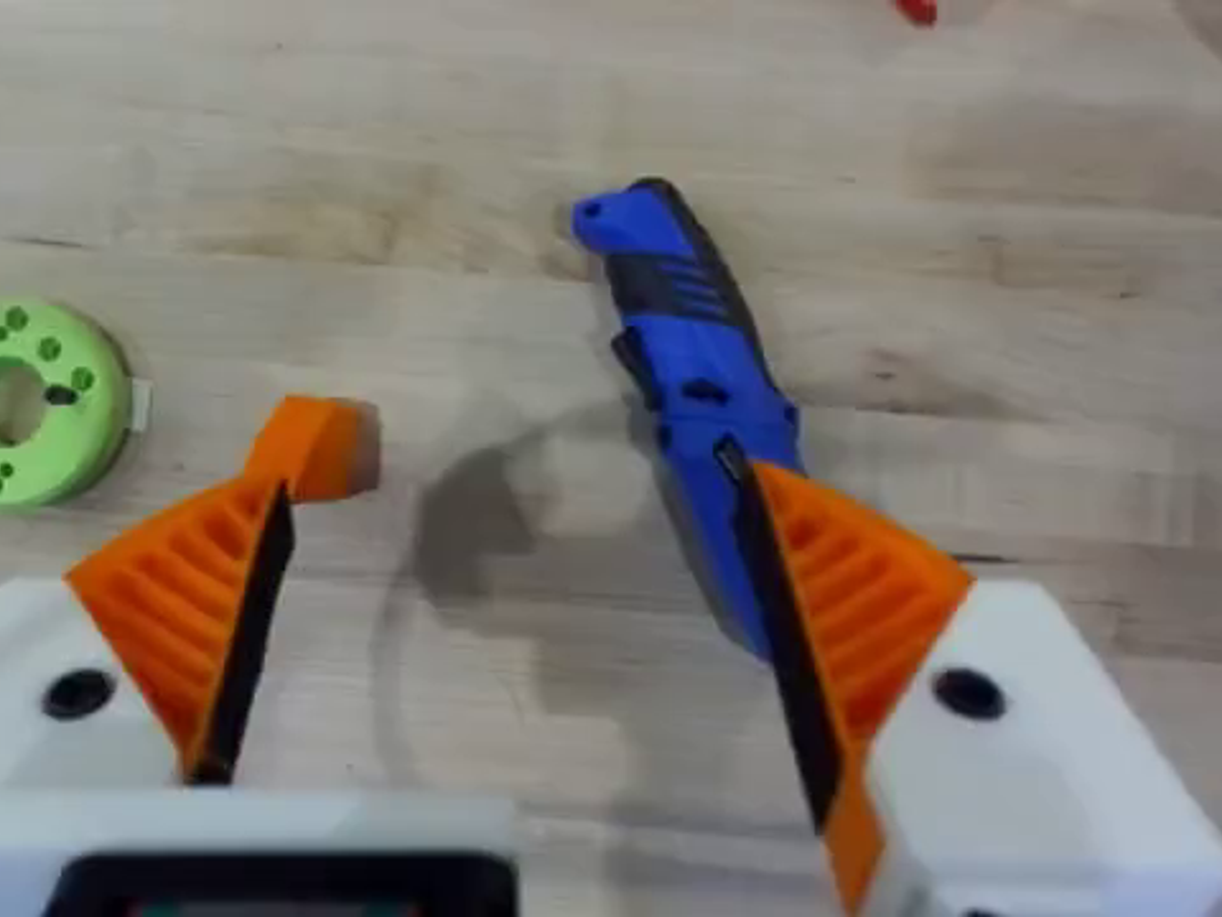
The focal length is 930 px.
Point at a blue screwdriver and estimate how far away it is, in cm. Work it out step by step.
Pixel: (683, 357)
Edge pixels: (654, 436), (781, 389)
Apparent span = √((781 - 654)² + (436 - 389)²) = 135 px
Actual span ≈ 5.1 cm
Distance from the camera = focal length × actual span / apparent span = 930 × 5.1 / 135 = 35.1 cm
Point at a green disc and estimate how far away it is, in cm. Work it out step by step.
Pixel: (16, 403)
Edge pixels: (26, 299), (26, 503)
Apparent span = 503 - 299 = 204 px
Actual span ≈ 8.4 cm
Distance from the camera = focal length × actual span / apparent span = 930 × 8.4 / 204 = 38.3 cm
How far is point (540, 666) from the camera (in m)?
0.39
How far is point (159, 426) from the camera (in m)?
0.40
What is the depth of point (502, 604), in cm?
39.2
